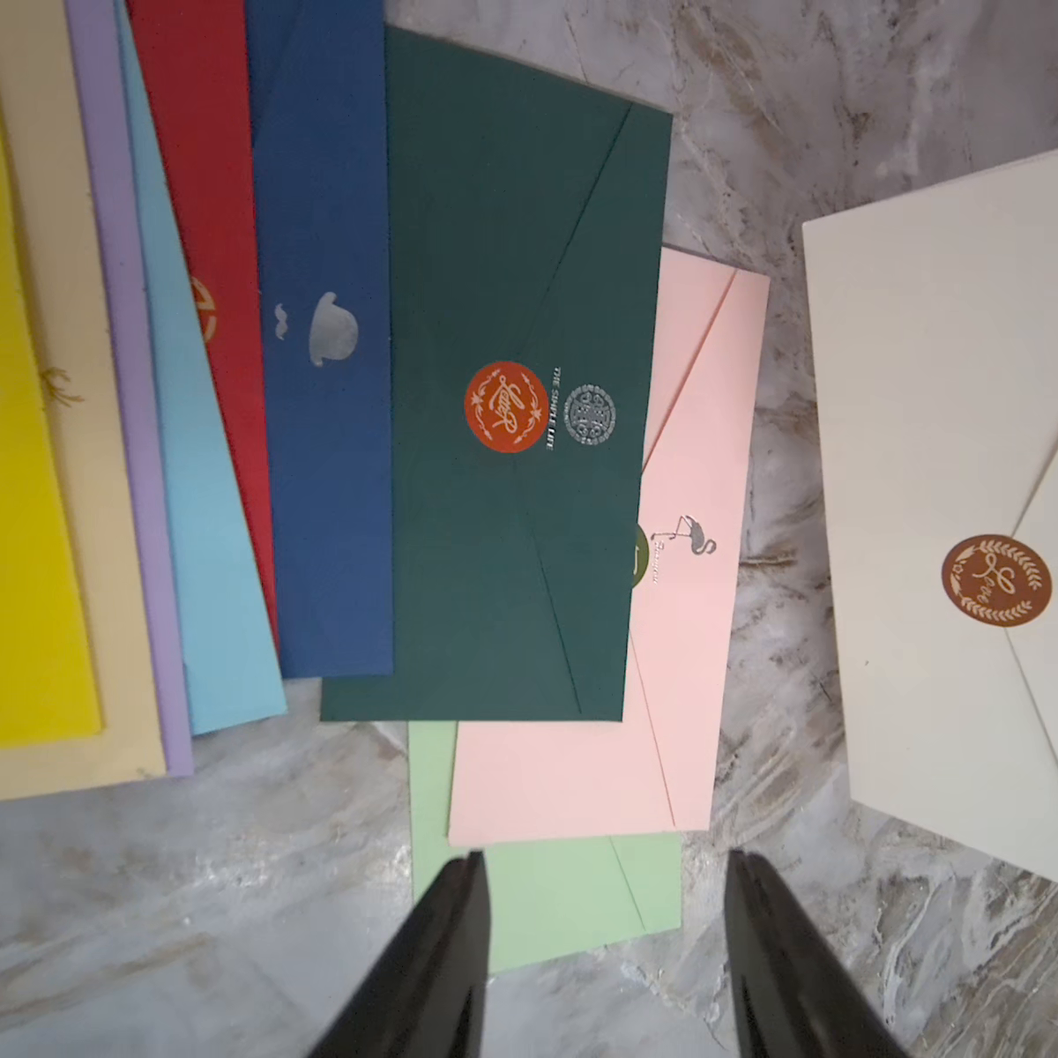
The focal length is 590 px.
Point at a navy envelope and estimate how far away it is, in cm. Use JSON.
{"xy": [317, 41], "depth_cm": 19.1}
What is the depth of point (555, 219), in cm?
22.0
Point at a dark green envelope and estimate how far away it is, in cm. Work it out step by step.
Pixel: (529, 163)
Edge pixels: (393, 378), (646, 403)
Apparent span = sqrt((646 - 393)**2 + (403 - 378)**2) = 254 px
True span ~ 9.4 cm
Depth = focal length * true span / apparent span = 590 * 9.4 / 254 = 21.8 cm
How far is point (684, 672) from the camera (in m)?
0.252
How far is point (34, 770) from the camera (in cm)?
17.3
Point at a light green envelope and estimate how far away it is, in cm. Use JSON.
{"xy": [582, 894], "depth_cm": 24.3}
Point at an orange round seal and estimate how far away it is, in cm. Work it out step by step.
Pixel: (994, 570)
Edge pixels: (977, 619), (1017, 540)
Apparent span = sqrt((1017 - 977)**2 + (619 - 540)**2) = 89 px
True span ~ 2.7 cm
Depth = focal length * true span / apparent span = 590 * 2.7 / 89 = 17.9 cm
